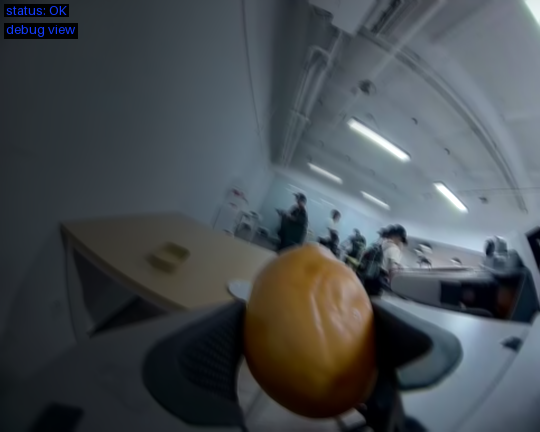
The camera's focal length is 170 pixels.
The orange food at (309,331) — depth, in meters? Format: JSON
{"result_m": 0.06}
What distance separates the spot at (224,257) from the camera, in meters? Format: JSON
{"result_m": 0.91}
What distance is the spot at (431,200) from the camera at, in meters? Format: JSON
{"result_m": 3.99}
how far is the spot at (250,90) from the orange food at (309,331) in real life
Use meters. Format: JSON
{"result_m": 1.95}
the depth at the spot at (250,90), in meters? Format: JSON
{"result_m": 1.50}
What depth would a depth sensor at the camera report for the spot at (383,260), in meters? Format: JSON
{"result_m": 1.66}
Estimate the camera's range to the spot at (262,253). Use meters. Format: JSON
{"result_m": 1.27}
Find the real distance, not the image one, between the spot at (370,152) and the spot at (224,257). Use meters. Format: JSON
{"result_m": 4.65}
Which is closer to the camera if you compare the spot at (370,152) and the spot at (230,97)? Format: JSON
{"result": "spot at (230,97)"}
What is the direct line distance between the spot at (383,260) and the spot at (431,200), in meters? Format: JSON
{"result_m": 4.66}
